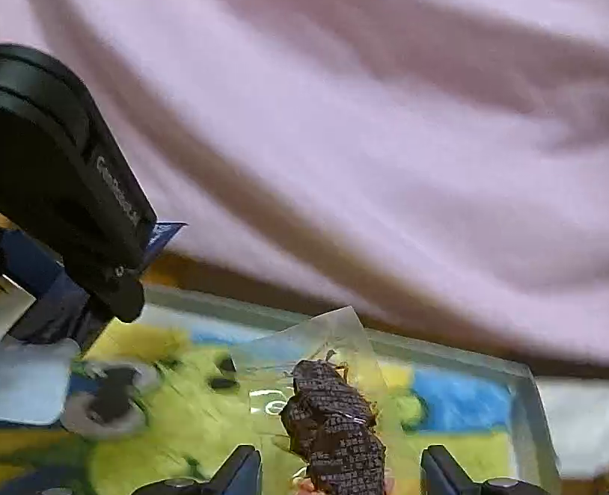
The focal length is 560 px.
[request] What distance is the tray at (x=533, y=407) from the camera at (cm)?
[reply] 29.9 centimeters
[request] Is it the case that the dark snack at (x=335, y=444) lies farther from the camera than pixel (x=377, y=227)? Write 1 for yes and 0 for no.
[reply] 0
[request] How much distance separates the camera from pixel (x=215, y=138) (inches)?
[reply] 15.1 inches
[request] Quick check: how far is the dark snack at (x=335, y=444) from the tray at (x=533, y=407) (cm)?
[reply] 20.8 centimeters
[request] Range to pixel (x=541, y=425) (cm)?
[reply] 27.3 centimeters
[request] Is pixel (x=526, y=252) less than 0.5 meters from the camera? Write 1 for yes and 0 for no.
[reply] 1
